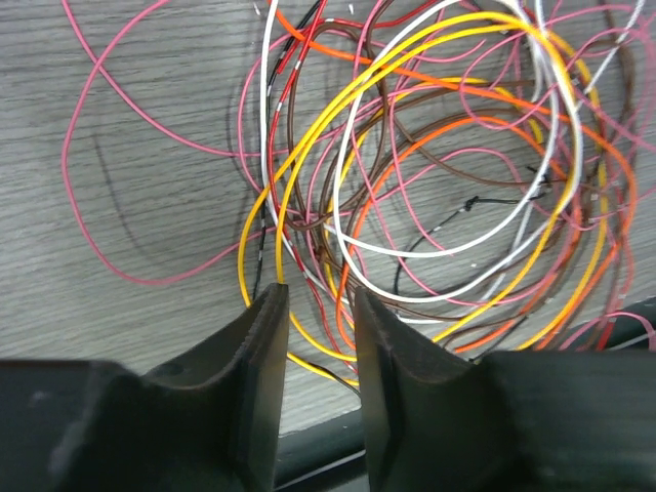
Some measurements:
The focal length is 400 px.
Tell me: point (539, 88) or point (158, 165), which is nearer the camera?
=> point (158, 165)
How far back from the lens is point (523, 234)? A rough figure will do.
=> about 200 mm
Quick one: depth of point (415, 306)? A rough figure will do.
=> about 190 mm
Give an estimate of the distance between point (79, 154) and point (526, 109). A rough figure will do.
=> about 179 mm
